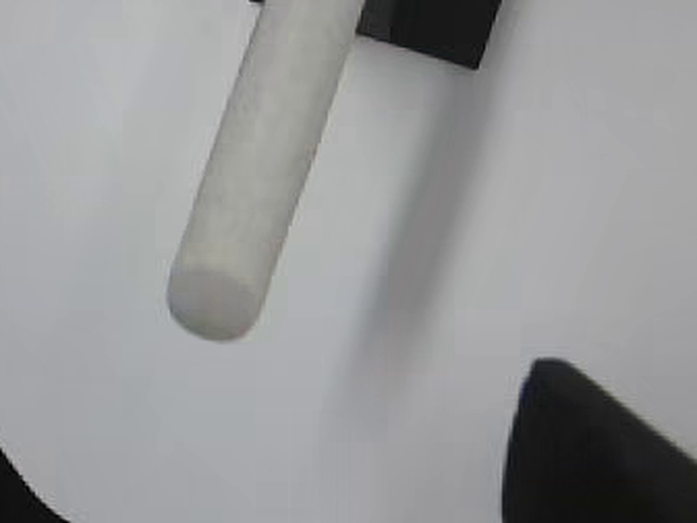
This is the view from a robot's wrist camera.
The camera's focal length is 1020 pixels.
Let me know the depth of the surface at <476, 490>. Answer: About 33.5 cm.
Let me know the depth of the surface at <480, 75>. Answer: About 32.6 cm.
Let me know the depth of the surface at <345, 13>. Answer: About 19.1 cm.
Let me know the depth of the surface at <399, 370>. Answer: About 33.3 cm.
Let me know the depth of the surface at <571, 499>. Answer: About 10.4 cm.
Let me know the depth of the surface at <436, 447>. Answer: About 33.4 cm.
